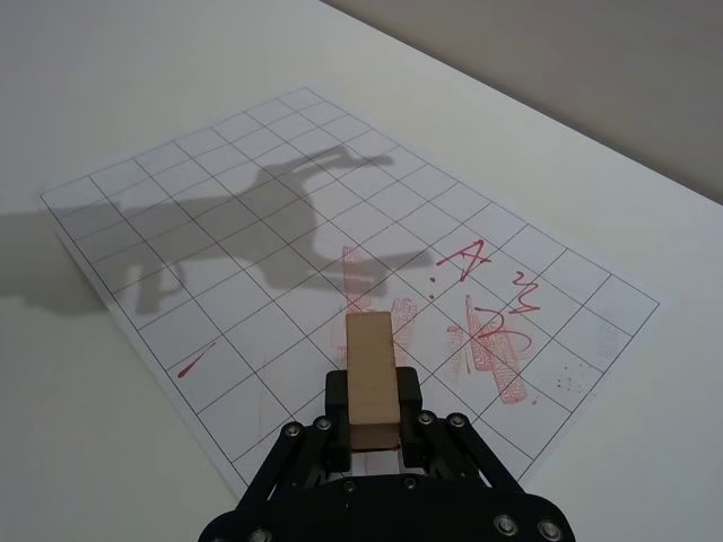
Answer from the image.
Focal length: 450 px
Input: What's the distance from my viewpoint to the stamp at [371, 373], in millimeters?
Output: 163 millimeters
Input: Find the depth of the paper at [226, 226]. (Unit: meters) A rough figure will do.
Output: 0.25 meters
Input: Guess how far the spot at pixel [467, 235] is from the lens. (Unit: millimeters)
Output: 241 millimeters
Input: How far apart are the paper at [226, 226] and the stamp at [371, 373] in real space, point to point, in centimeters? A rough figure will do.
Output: 13 centimeters
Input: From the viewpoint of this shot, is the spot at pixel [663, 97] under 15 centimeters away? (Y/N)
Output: N
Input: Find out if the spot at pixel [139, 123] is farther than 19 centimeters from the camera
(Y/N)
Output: Y
